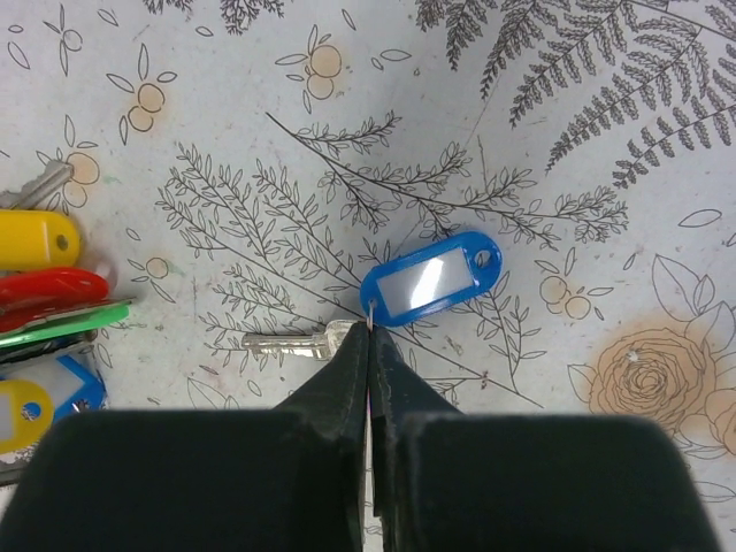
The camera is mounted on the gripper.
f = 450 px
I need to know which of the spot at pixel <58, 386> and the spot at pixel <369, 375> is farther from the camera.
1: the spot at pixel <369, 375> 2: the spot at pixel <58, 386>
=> 2
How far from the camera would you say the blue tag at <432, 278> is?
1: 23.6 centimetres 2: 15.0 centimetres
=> 2
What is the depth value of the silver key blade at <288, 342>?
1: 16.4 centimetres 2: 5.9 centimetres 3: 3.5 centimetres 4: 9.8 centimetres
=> 1
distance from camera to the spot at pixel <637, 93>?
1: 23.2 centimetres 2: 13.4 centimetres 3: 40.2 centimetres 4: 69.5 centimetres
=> 2
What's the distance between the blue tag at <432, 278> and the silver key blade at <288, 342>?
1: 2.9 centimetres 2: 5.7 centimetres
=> 2
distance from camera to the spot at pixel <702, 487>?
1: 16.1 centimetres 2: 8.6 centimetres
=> 1
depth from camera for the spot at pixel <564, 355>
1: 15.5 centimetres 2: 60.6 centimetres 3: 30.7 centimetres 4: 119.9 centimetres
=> 1
